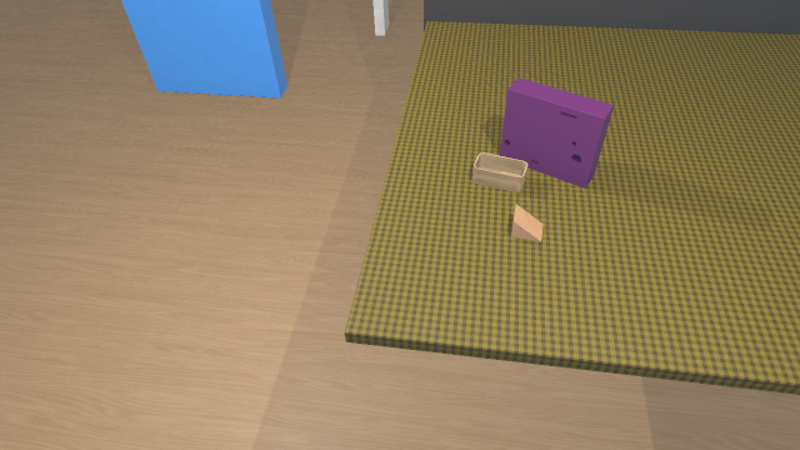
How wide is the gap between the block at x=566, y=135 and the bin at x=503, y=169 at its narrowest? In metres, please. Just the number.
0.03
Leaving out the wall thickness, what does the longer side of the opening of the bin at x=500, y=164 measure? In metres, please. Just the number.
0.10
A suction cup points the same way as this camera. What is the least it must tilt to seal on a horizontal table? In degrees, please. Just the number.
45
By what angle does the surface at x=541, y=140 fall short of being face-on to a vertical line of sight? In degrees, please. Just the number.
90
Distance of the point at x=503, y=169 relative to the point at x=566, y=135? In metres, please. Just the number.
0.15
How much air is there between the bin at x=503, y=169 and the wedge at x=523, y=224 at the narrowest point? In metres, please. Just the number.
0.08
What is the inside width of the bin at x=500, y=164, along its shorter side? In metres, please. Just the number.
0.05
